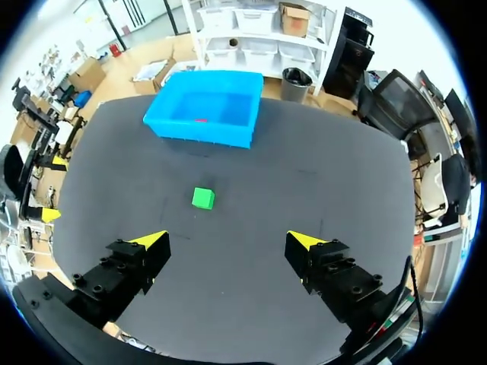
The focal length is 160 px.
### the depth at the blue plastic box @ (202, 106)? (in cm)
36.0 centimeters

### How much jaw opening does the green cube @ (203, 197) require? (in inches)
1.3 inches

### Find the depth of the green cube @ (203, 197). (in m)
0.258 meters

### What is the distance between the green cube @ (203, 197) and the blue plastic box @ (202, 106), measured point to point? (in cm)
23.2 centimeters

